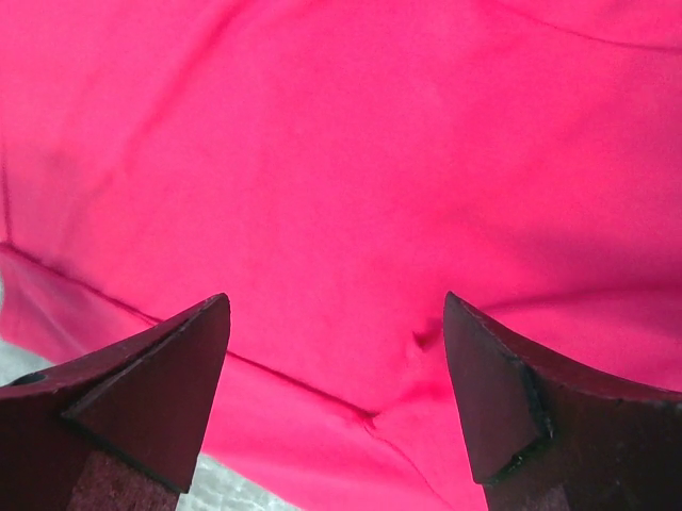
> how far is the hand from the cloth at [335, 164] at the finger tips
9.4 centimeters
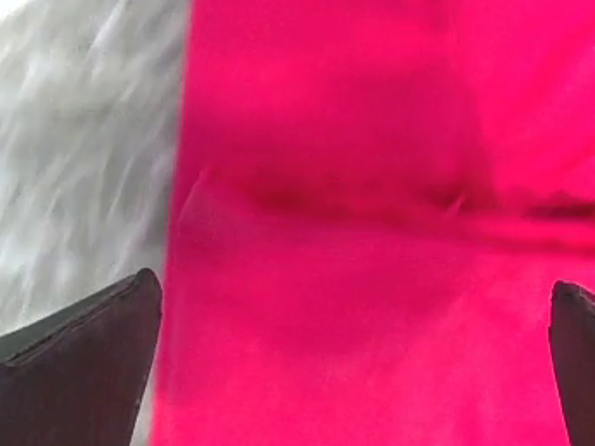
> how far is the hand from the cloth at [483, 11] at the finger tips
10.9 centimeters
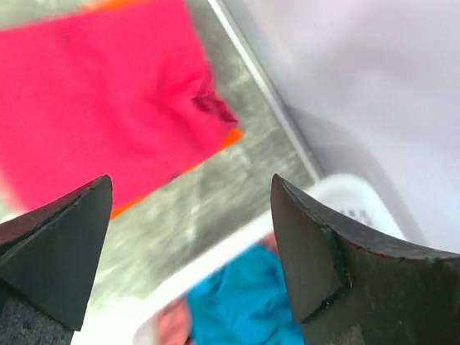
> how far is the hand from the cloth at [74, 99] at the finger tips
19.7 centimeters
